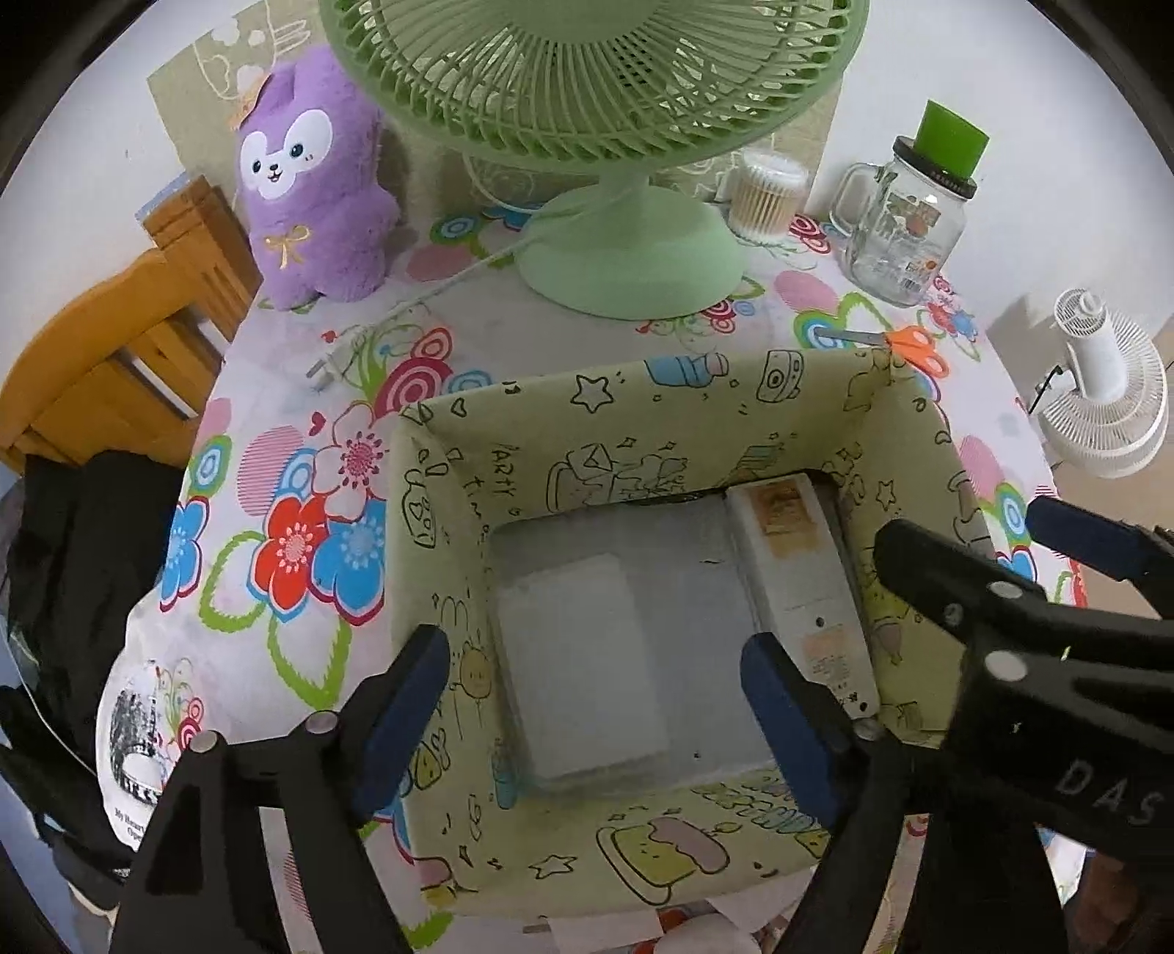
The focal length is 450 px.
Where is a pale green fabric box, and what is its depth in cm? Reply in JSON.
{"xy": [661, 381], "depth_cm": 13.7}
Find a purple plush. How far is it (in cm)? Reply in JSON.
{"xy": [315, 185], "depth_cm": 20.3}
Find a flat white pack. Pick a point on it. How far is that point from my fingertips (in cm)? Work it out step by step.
Where the fingertips would meet: pixel (590, 629), depth ≈ 13.1 cm
Flat white pack: pixel (571, 704), depth ≈ 15.4 cm
Ahead = object depth - fingertip depth = 15.4 - 13.1 = 2.3 cm
Right of the fingertips ≈ -0.7 cm
Down from the fingertips ≈ 3.5 cm
Distance = √(ahead² + right² + down²) = √(2.3² + (-0.7)² + 3.5²) = 4.2 cm
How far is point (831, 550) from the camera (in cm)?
18.4
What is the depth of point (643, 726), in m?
0.149
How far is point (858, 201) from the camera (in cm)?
26.0
